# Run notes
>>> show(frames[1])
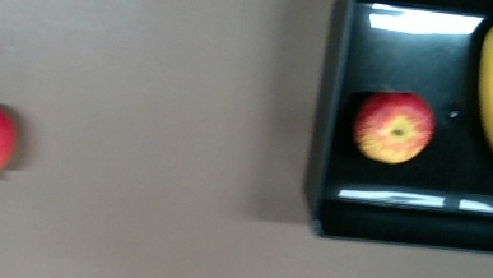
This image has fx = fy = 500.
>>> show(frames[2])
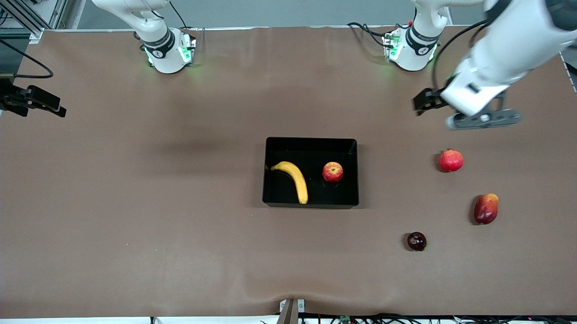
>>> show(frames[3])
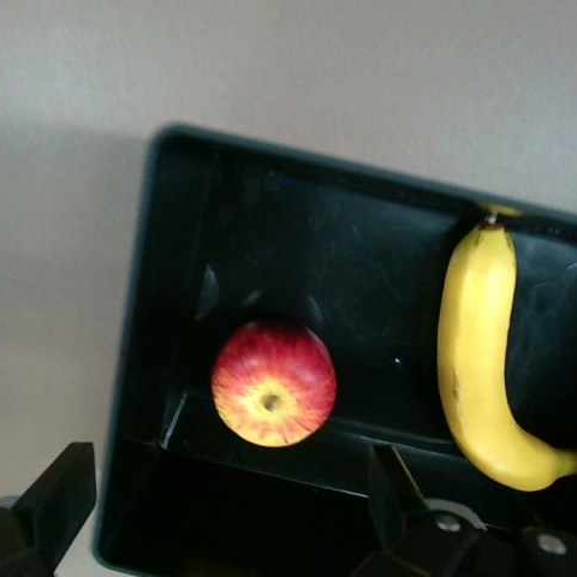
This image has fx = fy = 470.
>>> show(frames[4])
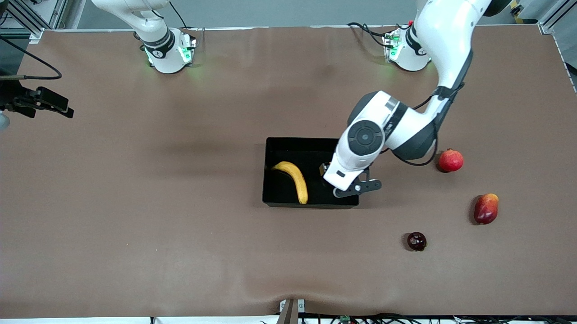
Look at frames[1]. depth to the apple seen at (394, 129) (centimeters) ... 48.4
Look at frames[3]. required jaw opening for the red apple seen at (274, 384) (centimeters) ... 7.2
